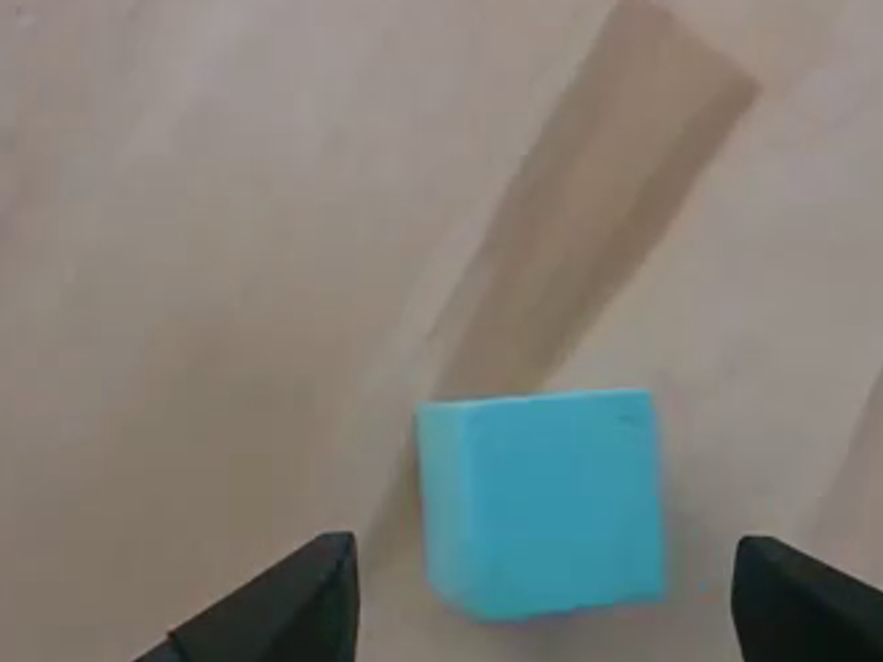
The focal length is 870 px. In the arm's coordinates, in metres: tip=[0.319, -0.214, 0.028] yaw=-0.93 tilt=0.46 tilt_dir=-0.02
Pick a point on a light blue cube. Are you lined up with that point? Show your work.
Light blue cube: at (540, 500)
Spot straight below the gripper: (532, 564)
Gap right in the picture ≈ 0.001 m
Gap up in the picture ≈ 0.008 m
Picture right, in the arm's axes = (cos(yaw), sin(yaw)) = (cos(-0.93), sin(-0.93)) = (0.598, -0.802)
Picture up, in the arm's axes = (-sin(yaw), cos(yaw)) = (0.802, 0.598)
Move = gap right × picture right + gap up × picture up = 0.001 × (0.598, -0.802) + 0.008 × (0.802, 0.598) = (0.007, 0.004) m
New position = tip + move = (0.319, -0.214) + (0.007, 0.004) = (0.326, -0.210) m
Length of the move = √(0.007² + 0.004²) = 0.008 m
Lined up (within 0.02 m)? 0.008 < 0.02, so yes
